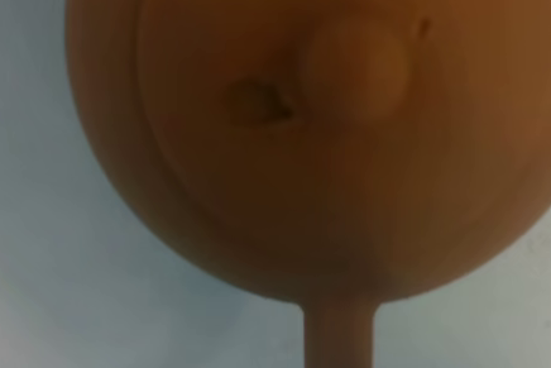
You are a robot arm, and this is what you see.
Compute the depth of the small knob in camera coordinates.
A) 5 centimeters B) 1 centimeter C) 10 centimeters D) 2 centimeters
C) 10 centimeters
